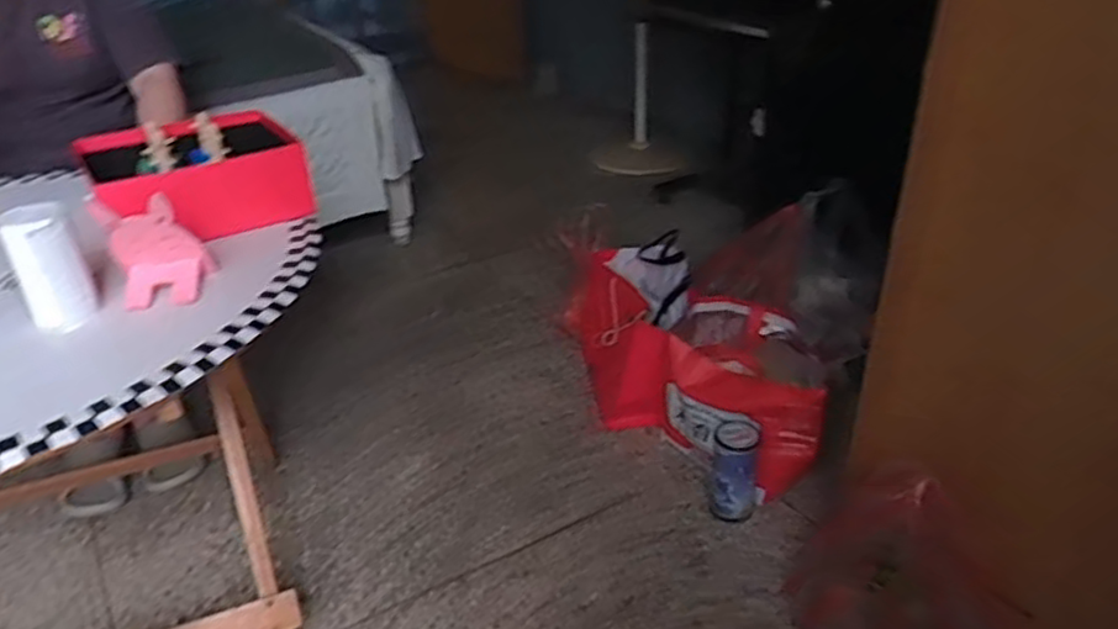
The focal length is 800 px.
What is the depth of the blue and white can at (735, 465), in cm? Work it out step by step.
Opposite edges: (735, 420), (734, 522)
Actual size: about 17.2 cm
Size in pixels = sqrt((735 - 734)^2 + (522 - 420)^2) = 102 px
Depth = focal length * actual size / size in pixels = 800 * 17.2 / 102 = 134.9 cm
